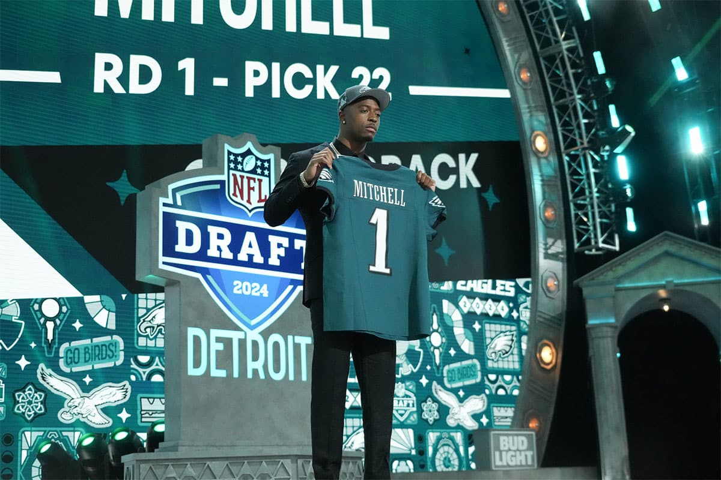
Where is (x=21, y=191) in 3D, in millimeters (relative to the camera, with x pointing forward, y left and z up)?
(7965, 3207, 458)

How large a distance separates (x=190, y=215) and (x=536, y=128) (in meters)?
5.87

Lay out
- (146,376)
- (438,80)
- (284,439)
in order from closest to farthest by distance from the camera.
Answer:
(284,439), (146,376), (438,80)

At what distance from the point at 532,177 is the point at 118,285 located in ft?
14.7

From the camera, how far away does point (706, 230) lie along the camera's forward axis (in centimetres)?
866

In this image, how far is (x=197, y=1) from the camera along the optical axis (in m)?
8.91

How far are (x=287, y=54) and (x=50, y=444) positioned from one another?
4563 millimetres

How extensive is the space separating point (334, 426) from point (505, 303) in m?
7.20

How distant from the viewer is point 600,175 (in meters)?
8.98

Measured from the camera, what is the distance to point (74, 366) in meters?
7.67

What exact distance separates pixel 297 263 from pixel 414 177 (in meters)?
2.25

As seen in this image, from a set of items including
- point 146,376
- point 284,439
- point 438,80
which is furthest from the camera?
point 438,80

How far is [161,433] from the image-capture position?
7.09 metres

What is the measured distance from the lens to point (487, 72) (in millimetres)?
9531

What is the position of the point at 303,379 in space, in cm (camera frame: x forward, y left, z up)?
(447, 31, -74)

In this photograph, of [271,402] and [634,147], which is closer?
[271,402]

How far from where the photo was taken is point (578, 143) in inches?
351

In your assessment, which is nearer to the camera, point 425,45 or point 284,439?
point 284,439

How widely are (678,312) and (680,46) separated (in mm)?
2896

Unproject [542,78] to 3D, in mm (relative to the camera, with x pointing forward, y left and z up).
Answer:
(9406, -2040, 1805)

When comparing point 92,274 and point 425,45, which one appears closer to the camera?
point 92,274

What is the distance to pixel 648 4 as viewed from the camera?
8.88m

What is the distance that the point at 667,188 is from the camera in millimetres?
8875
